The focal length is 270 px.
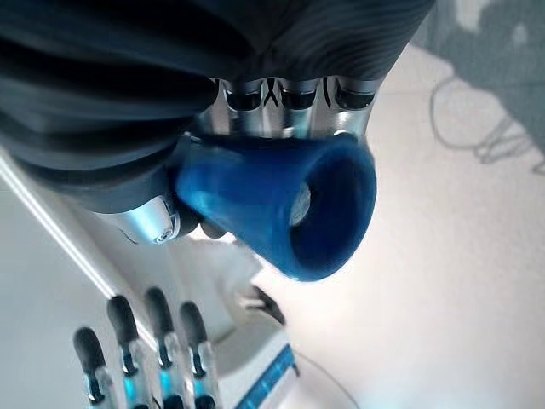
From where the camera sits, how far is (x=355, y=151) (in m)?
0.086

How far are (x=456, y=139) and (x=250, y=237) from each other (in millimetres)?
479

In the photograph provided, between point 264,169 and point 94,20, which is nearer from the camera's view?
point 94,20

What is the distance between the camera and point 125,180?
6.7cm

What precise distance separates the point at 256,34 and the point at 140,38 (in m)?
0.023

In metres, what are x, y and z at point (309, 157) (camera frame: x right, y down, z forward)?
(0.014, -0.017, 0.075)

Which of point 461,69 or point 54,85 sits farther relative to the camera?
point 461,69

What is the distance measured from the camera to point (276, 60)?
0.065 metres

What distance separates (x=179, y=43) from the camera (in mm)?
44

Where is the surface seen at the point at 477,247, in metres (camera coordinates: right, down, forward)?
(0.375, 0.051, 0.463)

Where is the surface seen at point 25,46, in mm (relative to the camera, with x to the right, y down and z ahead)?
(-33, -24, 37)

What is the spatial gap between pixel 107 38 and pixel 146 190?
0.158 ft

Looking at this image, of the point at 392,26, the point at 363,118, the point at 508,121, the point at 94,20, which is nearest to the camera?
the point at 94,20

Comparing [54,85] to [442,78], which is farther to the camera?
[442,78]

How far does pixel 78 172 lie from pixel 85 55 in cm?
2.8

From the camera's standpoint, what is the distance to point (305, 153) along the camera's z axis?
74 millimetres

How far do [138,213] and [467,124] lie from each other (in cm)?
49.5

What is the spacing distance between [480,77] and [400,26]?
17.57 inches

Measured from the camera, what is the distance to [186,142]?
14.0cm

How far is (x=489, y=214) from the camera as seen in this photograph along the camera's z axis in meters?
0.434

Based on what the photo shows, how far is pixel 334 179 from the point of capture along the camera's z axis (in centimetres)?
9.3

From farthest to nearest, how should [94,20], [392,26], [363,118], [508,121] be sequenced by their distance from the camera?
[508,121]
[363,118]
[392,26]
[94,20]

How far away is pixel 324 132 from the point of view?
10.7cm
